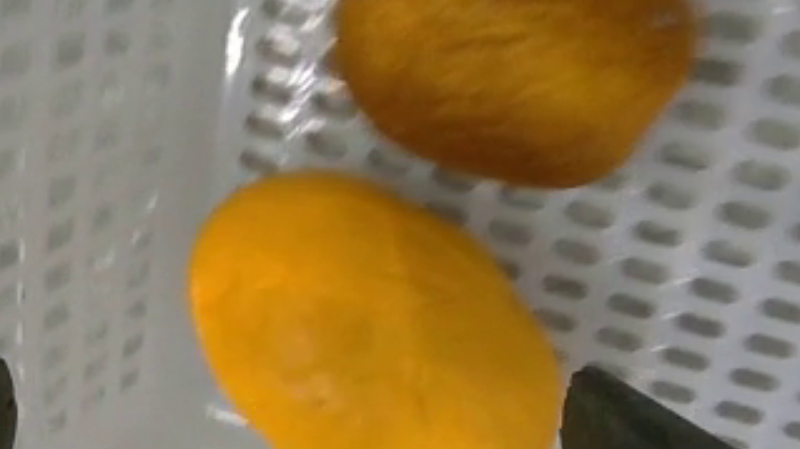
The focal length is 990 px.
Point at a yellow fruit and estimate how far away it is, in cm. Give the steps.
Position in the image: (364, 332)
Edges: (268, 440), (490, 259)
Apparent size = √((490 − 268)² + (440 − 259)²) = 286 px
Real size ≈ 6.0 cm
Depth = focal length × real size ÷ apparent size = 990 × 6.0 ÷ 286 = 20.8 cm
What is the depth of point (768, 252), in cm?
21.6
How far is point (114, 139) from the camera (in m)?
0.220
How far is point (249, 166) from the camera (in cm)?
24.6
